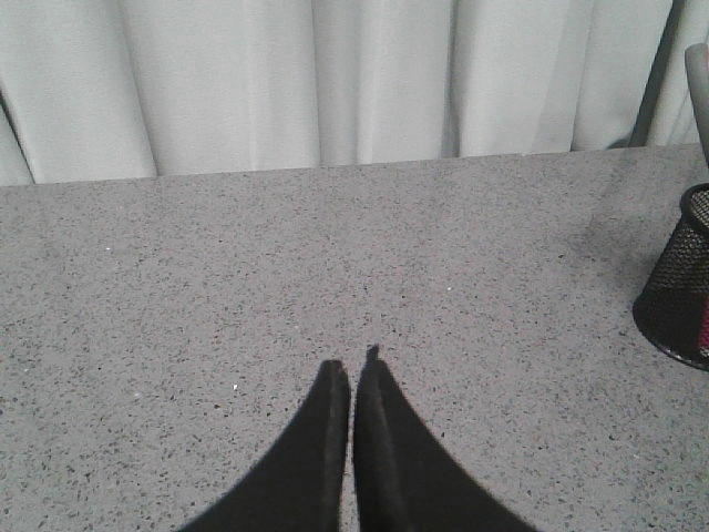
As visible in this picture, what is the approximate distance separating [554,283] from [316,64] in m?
0.281

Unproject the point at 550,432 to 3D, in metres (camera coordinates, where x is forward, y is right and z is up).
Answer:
(0.317, 0.112, -0.109)

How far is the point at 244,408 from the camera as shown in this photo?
0.320 m

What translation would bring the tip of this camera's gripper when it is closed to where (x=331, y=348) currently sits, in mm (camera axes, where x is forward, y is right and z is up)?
(242, -15, -36)

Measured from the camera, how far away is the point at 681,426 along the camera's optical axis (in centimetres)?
32.5

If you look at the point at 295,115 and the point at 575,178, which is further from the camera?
the point at 575,178

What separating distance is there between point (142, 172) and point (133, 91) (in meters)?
0.075

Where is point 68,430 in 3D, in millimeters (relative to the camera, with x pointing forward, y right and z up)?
(304, -158, -103)

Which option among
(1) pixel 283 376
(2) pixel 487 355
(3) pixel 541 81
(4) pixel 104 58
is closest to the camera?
(1) pixel 283 376

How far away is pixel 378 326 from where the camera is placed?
377 mm

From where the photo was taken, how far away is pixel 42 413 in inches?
12.25

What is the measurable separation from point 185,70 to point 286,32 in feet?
0.329

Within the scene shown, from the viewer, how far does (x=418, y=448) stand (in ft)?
0.259

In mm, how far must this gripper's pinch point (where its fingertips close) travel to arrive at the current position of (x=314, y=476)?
45

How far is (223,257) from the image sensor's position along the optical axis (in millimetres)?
426

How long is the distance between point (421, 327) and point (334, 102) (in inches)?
10.25

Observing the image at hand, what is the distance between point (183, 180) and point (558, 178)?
367 mm

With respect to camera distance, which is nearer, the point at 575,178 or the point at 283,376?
the point at 283,376

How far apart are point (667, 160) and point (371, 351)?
1.419ft

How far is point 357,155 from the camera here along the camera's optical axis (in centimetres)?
56.3

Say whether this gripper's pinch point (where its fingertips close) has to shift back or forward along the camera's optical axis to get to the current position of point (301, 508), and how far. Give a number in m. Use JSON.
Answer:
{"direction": "back", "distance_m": 0.052}

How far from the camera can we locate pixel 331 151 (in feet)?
1.844

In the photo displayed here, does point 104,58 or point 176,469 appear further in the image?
point 104,58

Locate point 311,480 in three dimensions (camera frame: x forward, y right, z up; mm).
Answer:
(70, -6, -30)

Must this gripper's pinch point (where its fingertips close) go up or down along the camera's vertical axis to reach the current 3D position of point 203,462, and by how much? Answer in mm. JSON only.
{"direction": "down", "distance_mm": 83}

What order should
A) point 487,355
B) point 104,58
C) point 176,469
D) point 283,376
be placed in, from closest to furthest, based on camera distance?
point 176,469 → point 283,376 → point 487,355 → point 104,58

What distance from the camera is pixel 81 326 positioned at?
0.364 meters
